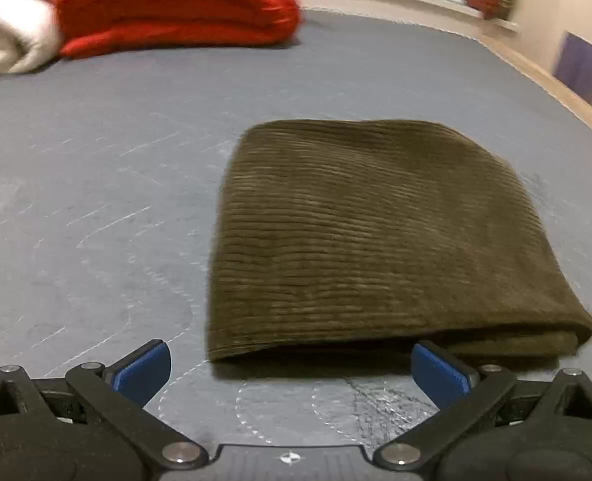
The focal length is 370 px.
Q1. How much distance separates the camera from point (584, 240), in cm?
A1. Approx. 41.5 cm

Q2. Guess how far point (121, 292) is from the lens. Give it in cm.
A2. Approx. 28.7 cm

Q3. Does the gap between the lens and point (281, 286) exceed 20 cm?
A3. Yes

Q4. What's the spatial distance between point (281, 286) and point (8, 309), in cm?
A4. Approx. 24.8 cm

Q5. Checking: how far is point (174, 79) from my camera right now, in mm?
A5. Approx. 617 mm

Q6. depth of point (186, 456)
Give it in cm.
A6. Approx. 5.8 cm

